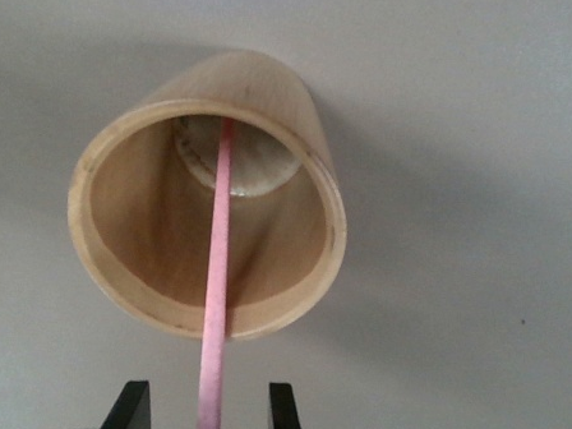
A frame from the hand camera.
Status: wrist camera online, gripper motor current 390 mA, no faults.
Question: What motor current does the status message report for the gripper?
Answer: The gripper motor current is reported as 390 mA.

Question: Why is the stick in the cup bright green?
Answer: The stick isn't green; it's pink.

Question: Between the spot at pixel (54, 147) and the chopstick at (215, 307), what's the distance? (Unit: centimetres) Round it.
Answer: Approximately 16 cm

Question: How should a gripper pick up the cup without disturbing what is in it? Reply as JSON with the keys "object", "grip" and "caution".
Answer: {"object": "cup", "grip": "close gently around the outer wall or pinch one side of the rim, away from the stick", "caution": "move slowly so the loose stick does not slide out"}

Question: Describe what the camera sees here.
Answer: A light brown, wood-like cup rests on a plain grey surface with its open end facing the camera. A long, thin pink stick reaches from inside the cup toward the bottom of the photo, where two dark gripper fingertips are visible. Soft shadows fall on the surface around the cup.

